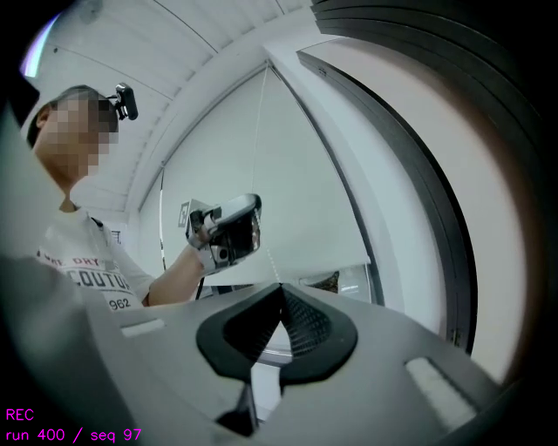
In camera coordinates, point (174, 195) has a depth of 106 cm.
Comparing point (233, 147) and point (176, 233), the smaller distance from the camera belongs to point (233, 147).
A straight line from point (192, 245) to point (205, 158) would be 94 cm long.
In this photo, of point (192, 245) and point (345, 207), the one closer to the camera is point (192, 245).
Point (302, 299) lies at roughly 8 cm from the camera.
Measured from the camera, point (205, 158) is 86 cm away.
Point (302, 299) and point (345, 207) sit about 42 cm from each other.
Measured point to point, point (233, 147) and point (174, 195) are 83 cm apart.
